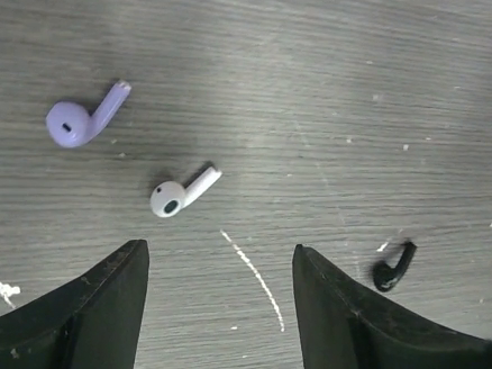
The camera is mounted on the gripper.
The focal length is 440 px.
[request] Please say if the white earbud located at (171, 197) is on the left or right of the tool.
A) right B) left
[reply] B
[request] sideways move needed to align with the lilac earbud located at (73, 127)?
A) 0.051 metres right B) 0.051 metres left
[reply] B
[request] Is the tool tip left of the black earbud located at (385, 276)?
A) No B) Yes
[reply] B
